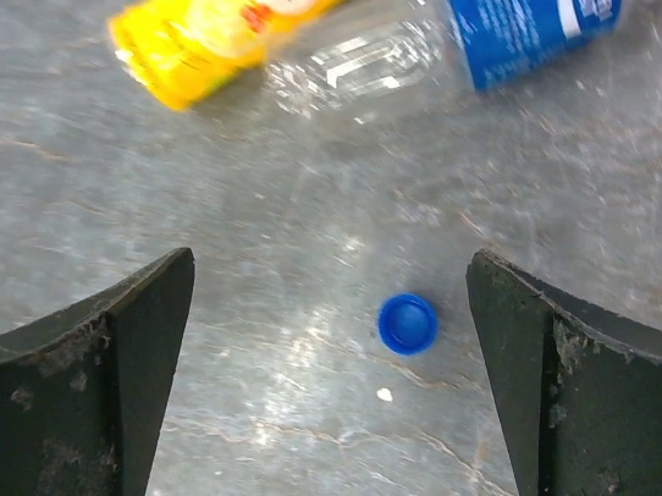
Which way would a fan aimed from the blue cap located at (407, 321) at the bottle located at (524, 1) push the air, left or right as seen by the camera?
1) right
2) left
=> 1
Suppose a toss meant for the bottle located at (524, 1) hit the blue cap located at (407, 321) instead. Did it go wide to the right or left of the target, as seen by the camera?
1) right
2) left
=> 2
